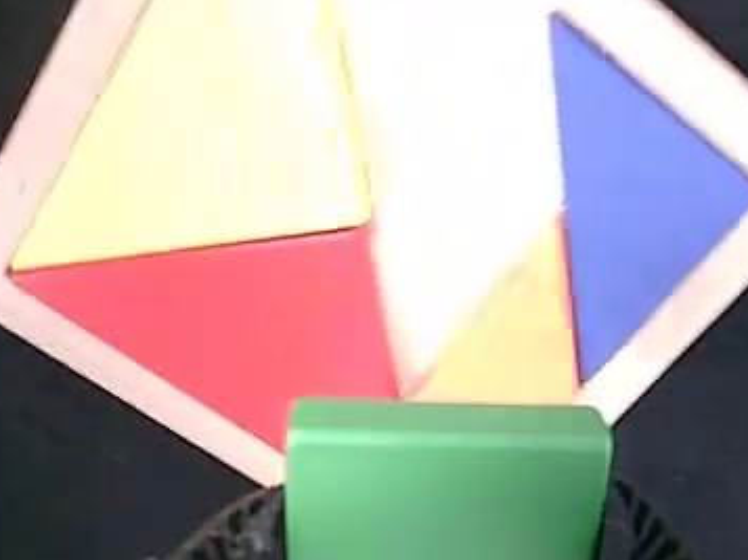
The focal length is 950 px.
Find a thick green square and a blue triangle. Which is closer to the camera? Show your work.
Thick green square: at (441, 542), depth ≈ 11.9 cm
Blue triangle: at (629, 185), depth ≈ 16.9 cm
Compare the depths: 11.9 < 16.9
Closer to the camera: thick green square
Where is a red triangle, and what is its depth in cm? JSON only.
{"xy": [210, 313], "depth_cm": 18.4}
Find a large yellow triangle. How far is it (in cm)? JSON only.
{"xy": [210, 101], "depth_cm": 16.5}
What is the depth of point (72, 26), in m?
0.161
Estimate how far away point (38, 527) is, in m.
0.218
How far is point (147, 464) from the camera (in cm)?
20.9
